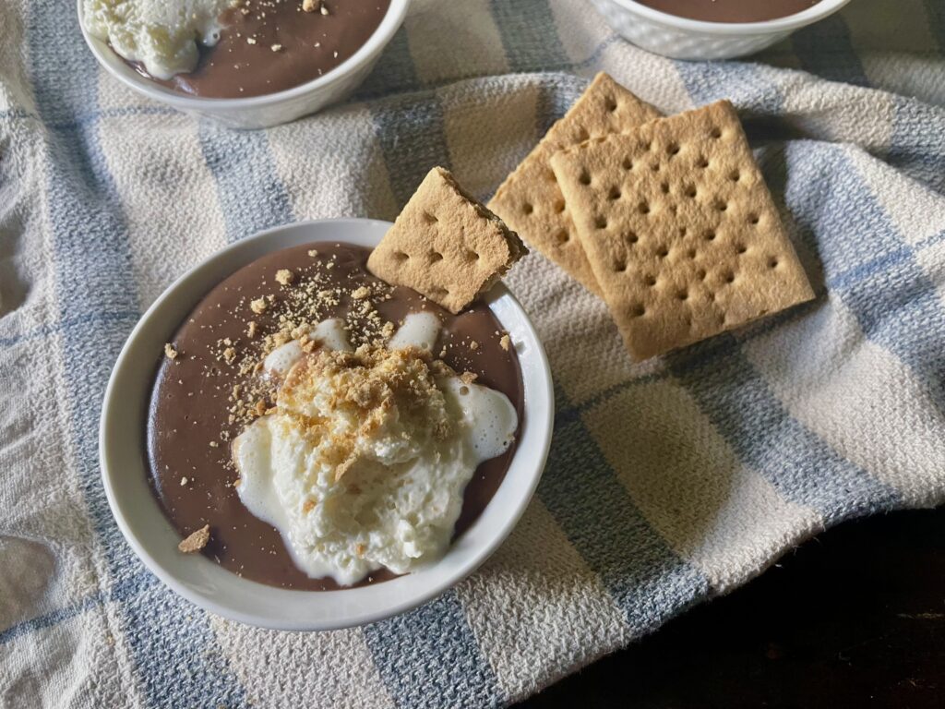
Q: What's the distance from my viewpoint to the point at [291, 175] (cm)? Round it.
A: Around 41 cm.
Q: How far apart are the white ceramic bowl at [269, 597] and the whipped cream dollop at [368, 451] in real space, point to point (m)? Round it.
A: Around 0.05 m.
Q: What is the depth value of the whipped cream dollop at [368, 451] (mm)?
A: Around 323 mm.
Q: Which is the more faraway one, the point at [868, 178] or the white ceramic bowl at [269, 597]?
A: The point at [868, 178].
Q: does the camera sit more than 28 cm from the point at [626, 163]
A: Yep.
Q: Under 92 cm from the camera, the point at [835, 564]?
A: Yep.
